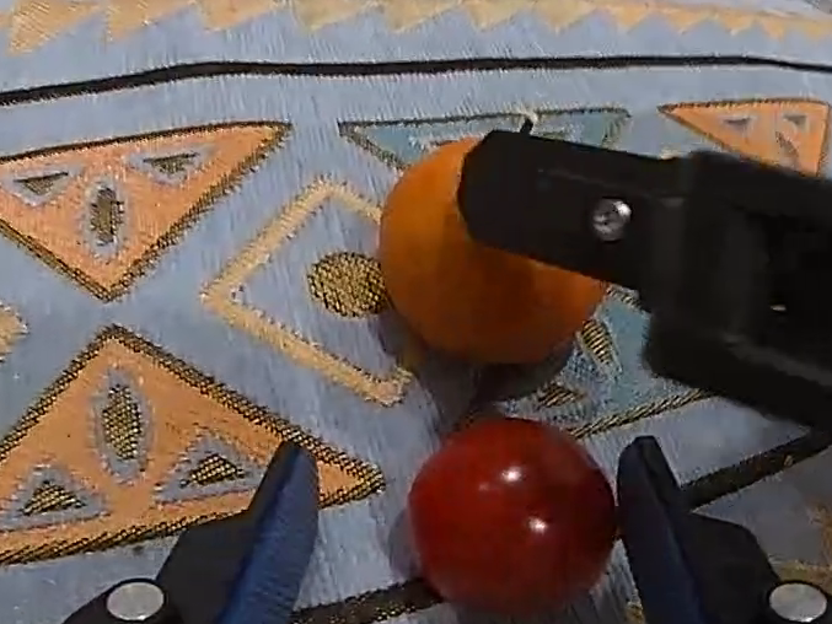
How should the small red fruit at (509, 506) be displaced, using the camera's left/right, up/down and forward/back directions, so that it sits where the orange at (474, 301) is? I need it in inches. 0 left, 1 up and 1 forward
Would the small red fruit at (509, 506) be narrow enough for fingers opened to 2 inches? Yes.
